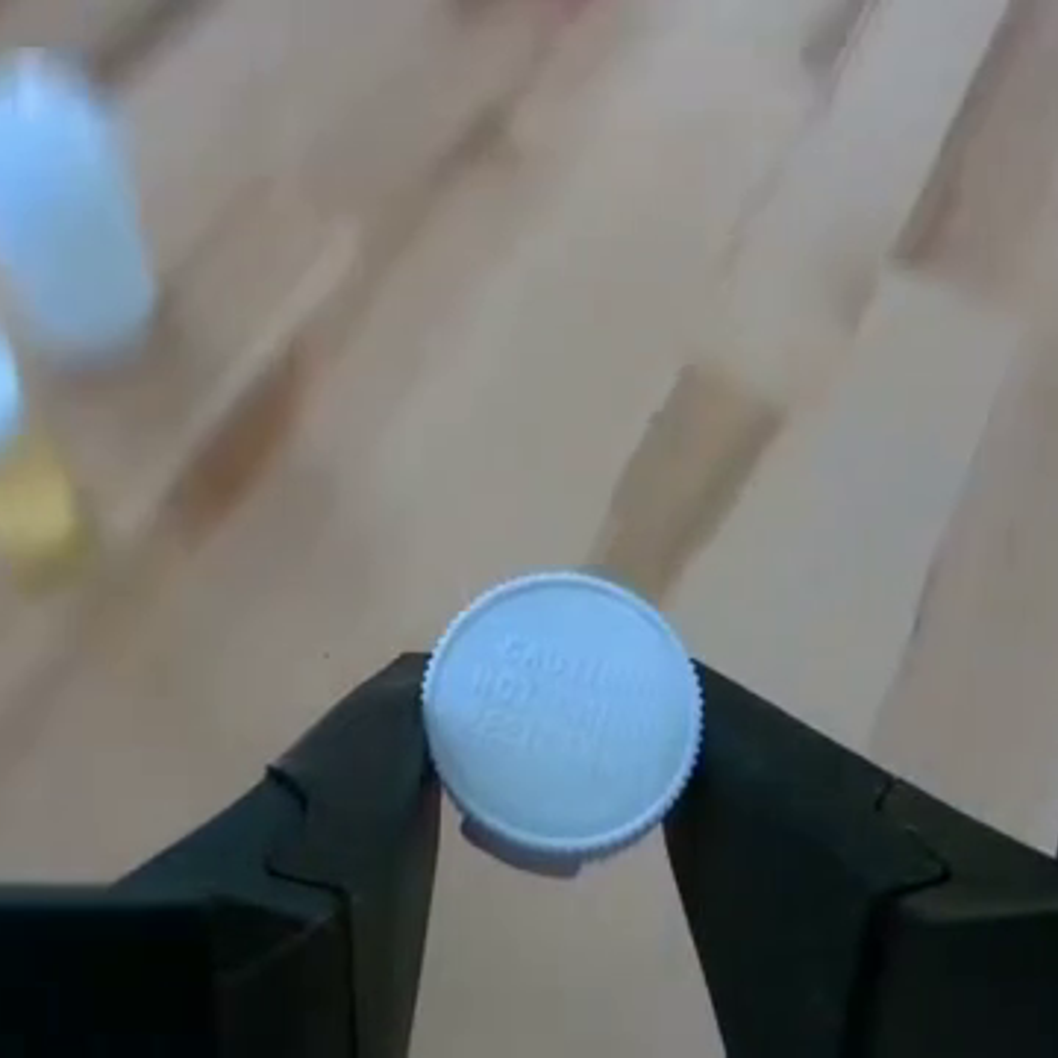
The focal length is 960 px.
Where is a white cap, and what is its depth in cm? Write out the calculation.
Location: (565, 709)
Edges: (502, 585), (625, 845)
Apparent size = √((625 − 502)² + (845 − 585)²) = 288 px
Real size ≈ 2.6 cm
Distance from the camera = focal length × real size / apparent size = 960 × 2.6 / 288 = 8.7 cm
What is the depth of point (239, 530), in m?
0.222
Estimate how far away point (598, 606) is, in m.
0.091
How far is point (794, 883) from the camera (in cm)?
6.9
